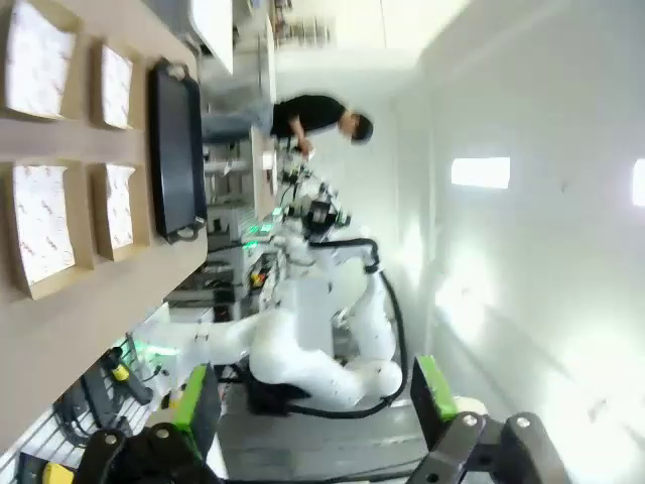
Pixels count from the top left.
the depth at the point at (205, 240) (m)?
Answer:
1.01 m
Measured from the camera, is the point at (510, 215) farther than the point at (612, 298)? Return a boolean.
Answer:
True
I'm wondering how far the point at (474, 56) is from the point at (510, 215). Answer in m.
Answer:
1.55 m
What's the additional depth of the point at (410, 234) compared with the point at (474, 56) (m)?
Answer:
1.83 m
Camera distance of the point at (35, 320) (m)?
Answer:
0.31 m
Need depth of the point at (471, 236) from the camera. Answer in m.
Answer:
3.15 m
